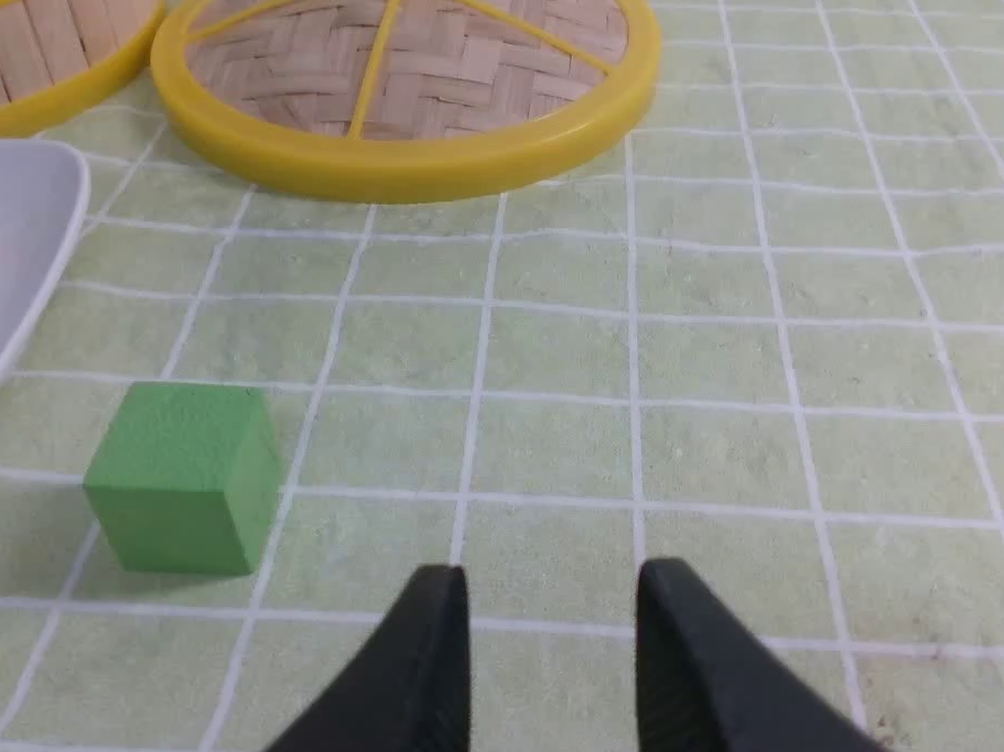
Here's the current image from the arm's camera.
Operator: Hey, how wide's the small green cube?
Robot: about 5.1 centimetres
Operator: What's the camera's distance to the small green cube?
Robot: about 23.6 centimetres
